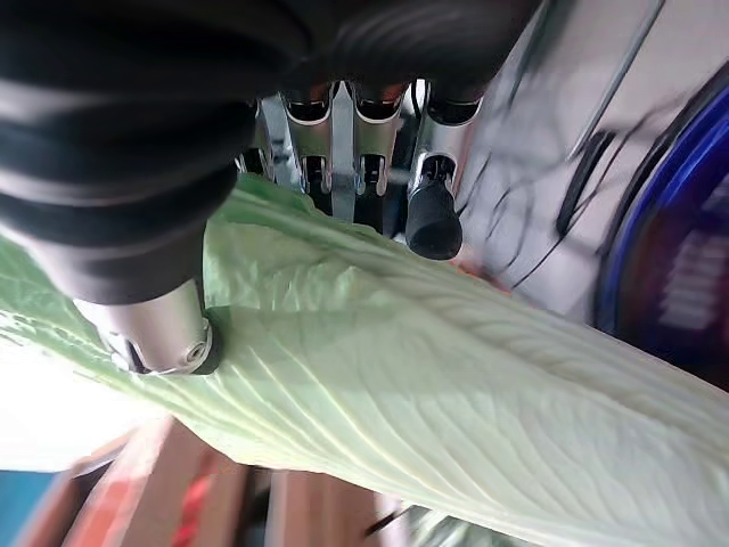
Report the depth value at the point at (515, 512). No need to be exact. It's 12 cm away.
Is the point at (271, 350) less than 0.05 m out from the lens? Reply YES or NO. NO
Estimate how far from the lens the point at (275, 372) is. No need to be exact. The depth is 11 cm.
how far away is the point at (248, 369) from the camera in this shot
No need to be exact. 11 cm or so.
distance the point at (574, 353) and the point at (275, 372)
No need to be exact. Just about 10 cm.
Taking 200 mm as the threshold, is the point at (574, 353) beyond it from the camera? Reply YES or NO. NO
